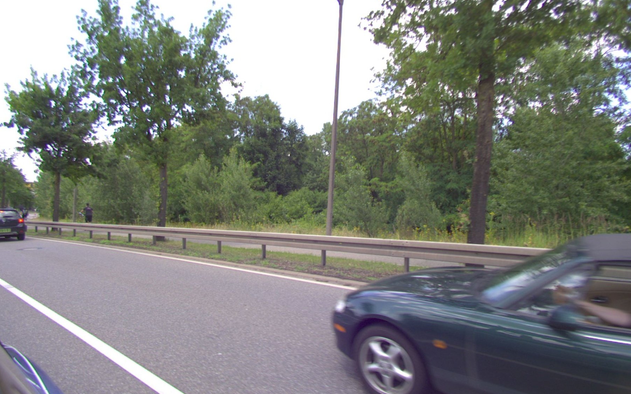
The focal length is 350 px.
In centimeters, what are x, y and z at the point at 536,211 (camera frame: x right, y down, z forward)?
(791, 51, 1256)

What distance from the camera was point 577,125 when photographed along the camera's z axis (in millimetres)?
11048

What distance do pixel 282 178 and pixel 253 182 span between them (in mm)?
5447

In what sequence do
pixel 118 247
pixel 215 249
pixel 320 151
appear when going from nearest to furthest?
pixel 215 249, pixel 118 247, pixel 320 151

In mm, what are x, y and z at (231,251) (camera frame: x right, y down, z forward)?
(-2680, 1681, 11193)

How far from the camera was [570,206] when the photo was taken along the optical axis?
11.7m

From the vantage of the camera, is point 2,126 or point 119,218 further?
point 119,218

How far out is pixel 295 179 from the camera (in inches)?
1277

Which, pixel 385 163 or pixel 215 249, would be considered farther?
pixel 385 163

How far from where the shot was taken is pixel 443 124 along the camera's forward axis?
774 inches

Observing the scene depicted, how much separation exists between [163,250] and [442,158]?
16959 mm

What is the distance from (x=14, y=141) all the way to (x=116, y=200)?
10401 millimetres

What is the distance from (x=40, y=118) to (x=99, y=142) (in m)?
3.45

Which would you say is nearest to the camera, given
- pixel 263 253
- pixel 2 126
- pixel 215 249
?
pixel 263 253

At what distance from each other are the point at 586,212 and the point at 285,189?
23.5 metres

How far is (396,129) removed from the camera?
21162 millimetres

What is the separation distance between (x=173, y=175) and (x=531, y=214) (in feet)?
101

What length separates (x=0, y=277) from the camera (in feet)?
25.0

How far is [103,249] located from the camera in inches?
496

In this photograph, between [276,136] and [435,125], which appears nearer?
[435,125]

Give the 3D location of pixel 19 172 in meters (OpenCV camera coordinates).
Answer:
(-24.97, -2.05, 29.47)

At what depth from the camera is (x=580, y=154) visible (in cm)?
1197

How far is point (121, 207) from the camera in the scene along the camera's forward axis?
2782cm
